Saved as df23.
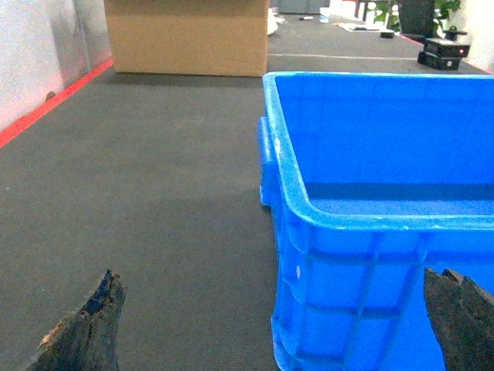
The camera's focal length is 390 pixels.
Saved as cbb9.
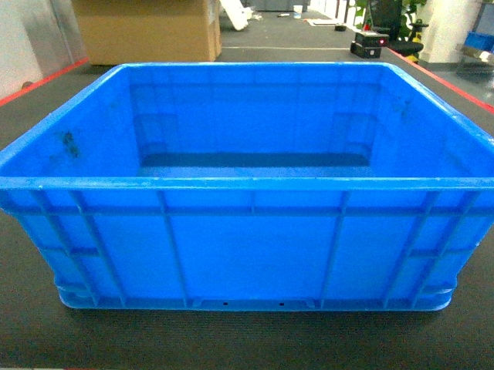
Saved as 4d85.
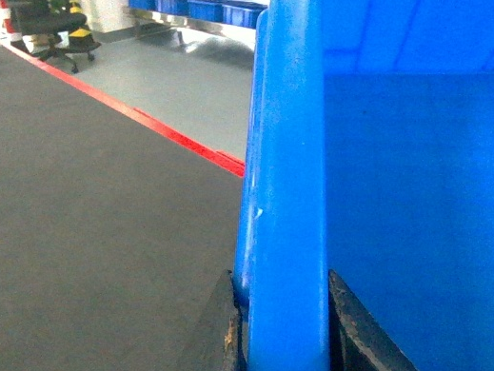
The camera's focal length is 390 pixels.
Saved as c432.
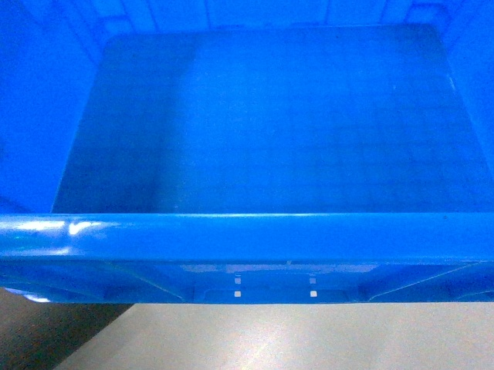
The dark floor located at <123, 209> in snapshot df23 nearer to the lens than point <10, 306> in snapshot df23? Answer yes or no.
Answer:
No
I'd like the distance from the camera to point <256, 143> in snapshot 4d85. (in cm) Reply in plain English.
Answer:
The camera is 9.4 cm from point <256, 143> in snapshot 4d85.
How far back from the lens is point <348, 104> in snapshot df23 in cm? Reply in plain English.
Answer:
Roughly 50.0 cm.
